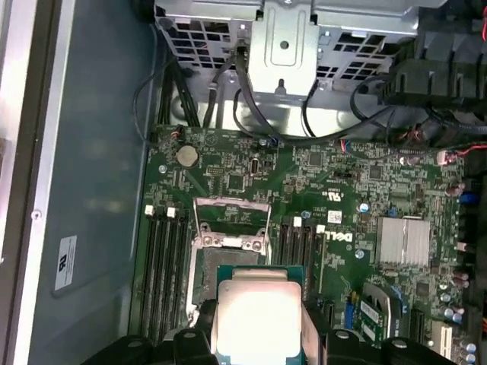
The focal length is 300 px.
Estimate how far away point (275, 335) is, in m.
0.15
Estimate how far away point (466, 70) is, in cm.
21.8
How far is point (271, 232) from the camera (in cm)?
28.8
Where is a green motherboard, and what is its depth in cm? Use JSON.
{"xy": [358, 218], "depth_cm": 28.7}
